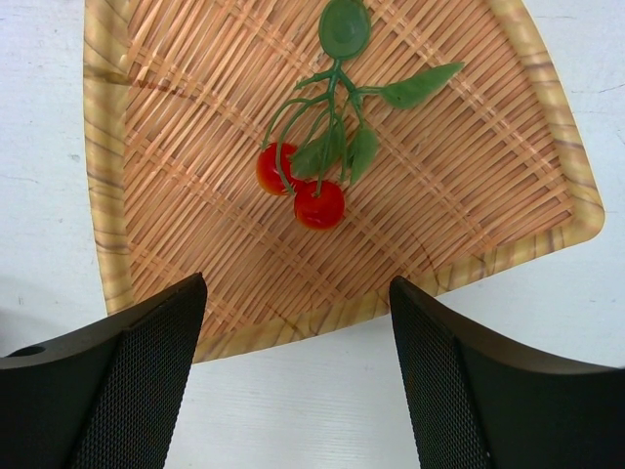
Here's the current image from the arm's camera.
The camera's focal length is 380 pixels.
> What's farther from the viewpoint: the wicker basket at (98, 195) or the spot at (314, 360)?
I'd go with the spot at (314, 360).
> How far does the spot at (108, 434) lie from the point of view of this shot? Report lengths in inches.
Somewhere near 3.1 in.
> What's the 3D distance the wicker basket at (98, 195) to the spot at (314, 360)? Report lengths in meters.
Close to 0.167 m.
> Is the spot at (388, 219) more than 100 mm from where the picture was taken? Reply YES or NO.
YES.
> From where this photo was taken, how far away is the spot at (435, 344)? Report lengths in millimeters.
Roughly 95 mm from the viewpoint.
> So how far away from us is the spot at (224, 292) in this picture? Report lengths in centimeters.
Somewhere near 20.0 cm.
